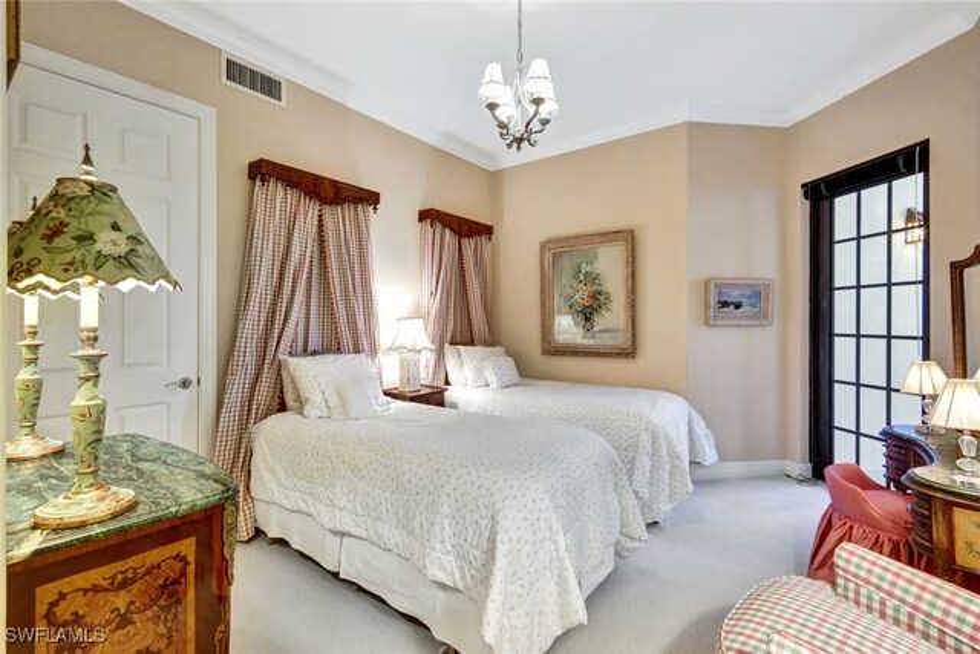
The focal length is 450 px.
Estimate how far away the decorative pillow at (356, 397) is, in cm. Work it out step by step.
Opposite edges: (334, 395), (378, 395)
True size ~ 28.4 cm
Size in pixels = 378 - 334 = 44 px
Depth = focal length * true size / size in pixels = 450 * 28.4 / 44 = 290.5 cm
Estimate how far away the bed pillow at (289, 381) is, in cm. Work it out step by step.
Opposite edges: (282, 356), (297, 413)
True size ~ 39.0 cm
Size in pixels = sqrt((297 - 282)**2 + (413 - 356)**2) = 59 px
Depth = focal length * true size / size in pixels = 450 * 39.0 / 59 = 297.5 cm
